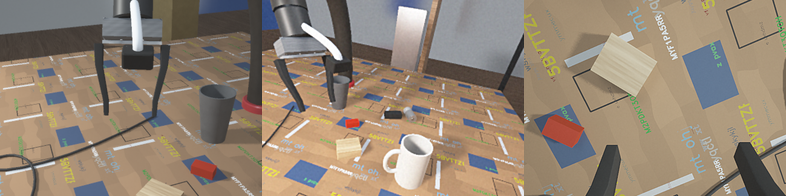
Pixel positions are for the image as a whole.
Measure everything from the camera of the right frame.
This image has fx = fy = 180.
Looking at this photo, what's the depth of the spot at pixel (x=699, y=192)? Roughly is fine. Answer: 27 centimeters.
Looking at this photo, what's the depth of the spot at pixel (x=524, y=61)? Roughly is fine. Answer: 24 centimeters.
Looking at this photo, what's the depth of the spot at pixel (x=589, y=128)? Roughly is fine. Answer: 25 centimeters.
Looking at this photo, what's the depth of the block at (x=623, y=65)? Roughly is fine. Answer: 21 centimeters.
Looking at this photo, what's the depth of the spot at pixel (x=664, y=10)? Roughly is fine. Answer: 23 centimeters.
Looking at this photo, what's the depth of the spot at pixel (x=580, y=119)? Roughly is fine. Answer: 25 centimeters.
